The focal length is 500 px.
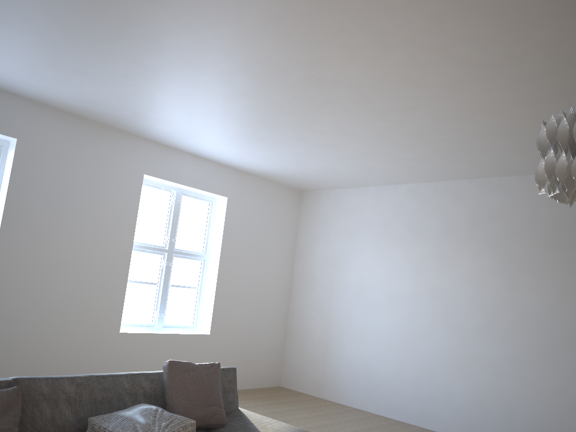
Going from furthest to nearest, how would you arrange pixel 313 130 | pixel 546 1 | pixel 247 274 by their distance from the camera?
pixel 247 274, pixel 313 130, pixel 546 1

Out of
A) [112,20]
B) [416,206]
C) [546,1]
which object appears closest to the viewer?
[546,1]

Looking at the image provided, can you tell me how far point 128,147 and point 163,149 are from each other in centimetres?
44

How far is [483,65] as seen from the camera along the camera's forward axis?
10.1 feet

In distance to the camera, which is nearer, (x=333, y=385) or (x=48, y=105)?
(x=48, y=105)

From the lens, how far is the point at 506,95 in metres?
3.44

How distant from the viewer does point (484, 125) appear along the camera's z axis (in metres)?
4.03

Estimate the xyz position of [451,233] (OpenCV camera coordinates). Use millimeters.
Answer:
(1859, 194, 5710)

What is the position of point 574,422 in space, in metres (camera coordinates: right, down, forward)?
(2.61, 1.88, 4.56)

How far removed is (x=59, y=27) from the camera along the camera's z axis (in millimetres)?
3204

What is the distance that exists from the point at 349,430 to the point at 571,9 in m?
4.17

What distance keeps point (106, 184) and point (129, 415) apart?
317cm

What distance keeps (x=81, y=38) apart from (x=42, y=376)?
2126mm

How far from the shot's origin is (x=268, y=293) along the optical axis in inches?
270

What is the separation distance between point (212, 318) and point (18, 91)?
3.25 meters

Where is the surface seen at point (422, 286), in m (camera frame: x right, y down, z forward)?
(1.56, 0.82, 5.83)

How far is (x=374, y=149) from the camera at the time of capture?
196 inches

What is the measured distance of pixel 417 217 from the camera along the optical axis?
19.8 ft

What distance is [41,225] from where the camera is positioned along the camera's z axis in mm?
4714

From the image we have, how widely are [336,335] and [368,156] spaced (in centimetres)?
252

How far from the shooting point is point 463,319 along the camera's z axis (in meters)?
5.43

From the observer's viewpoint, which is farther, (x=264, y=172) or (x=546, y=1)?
(x=264, y=172)

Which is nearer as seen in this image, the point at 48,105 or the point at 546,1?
the point at 546,1
